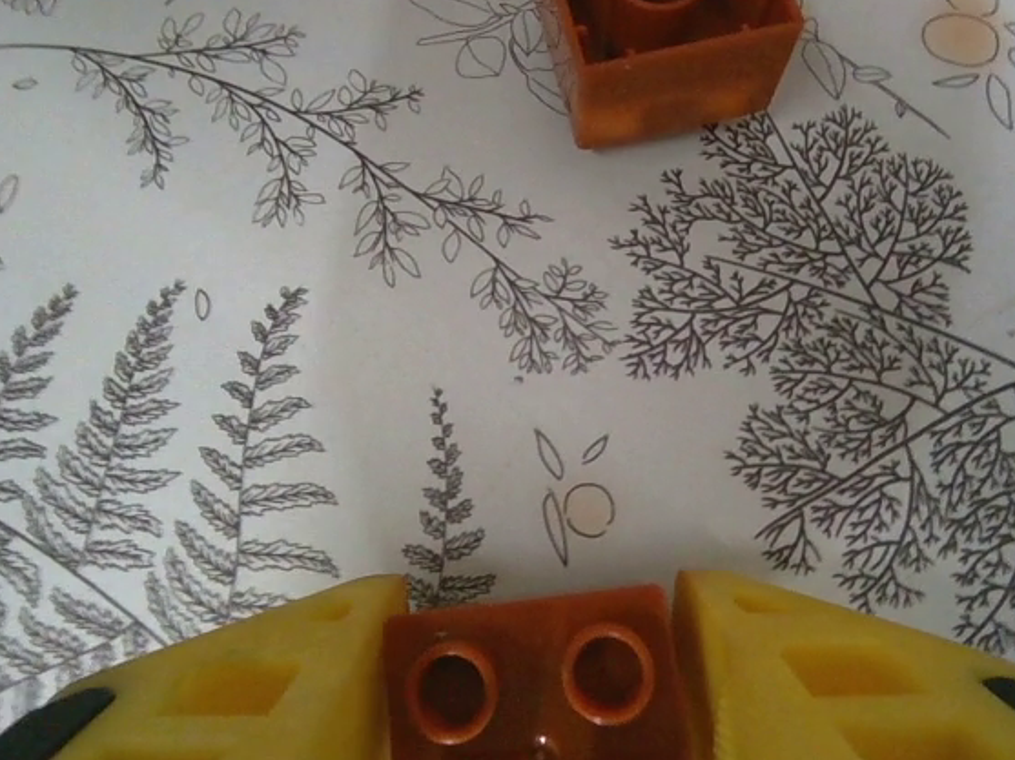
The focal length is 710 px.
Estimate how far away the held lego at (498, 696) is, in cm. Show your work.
Real span: about 3.3 cm
Edge pixels: (389, 707), (679, 678)
Span in the image = sqrt((679 - 389)^2 + (707 - 678)^2) = 291 px
Distance from the camera = focal length * real span / span in the image = 710 * 3.3 / 291 = 8.1 cm
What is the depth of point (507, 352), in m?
0.108
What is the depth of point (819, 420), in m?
0.102
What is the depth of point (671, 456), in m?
0.102
